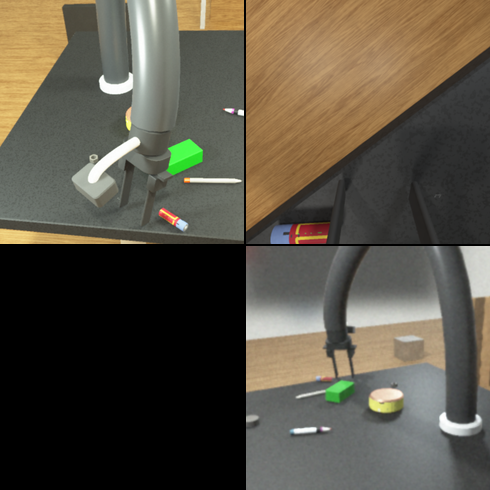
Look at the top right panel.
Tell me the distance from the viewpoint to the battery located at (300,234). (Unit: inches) about 4.9 inches
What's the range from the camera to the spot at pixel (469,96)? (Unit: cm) about 12.8 centimetres
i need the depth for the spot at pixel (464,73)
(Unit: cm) about 13.4 centimetres
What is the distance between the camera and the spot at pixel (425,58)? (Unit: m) about 0.876 metres
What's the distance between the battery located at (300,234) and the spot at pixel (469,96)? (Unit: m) about 0.160 metres
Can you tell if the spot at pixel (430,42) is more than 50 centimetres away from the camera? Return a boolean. true
